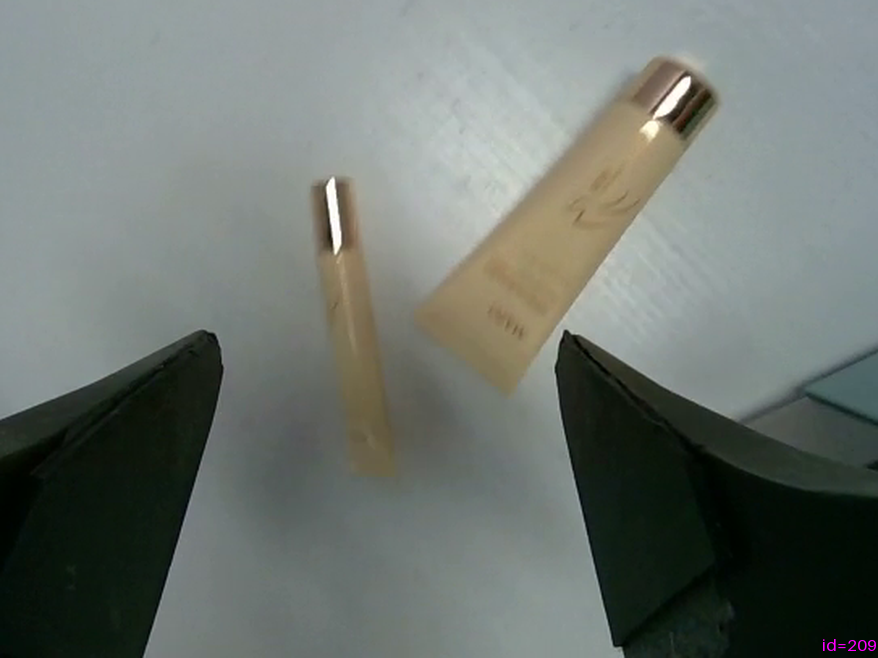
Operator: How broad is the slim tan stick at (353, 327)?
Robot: 0.019 m
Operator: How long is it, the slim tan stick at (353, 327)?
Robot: 0.124 m
